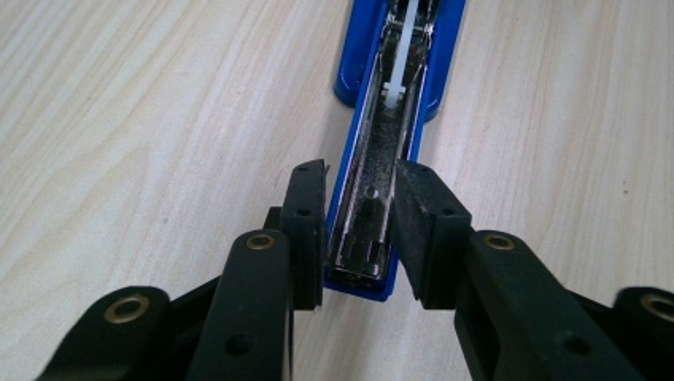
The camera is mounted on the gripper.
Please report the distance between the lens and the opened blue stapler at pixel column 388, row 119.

About 11.1 cm.

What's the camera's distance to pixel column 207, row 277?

Depth: 13.4 cm.

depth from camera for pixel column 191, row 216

Its depth is about 14.1 cm.

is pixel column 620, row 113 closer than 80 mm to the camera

No

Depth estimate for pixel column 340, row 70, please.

The camera is 15.3 cm from pixel column 340, row 70.

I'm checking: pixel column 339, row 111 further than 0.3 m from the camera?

No

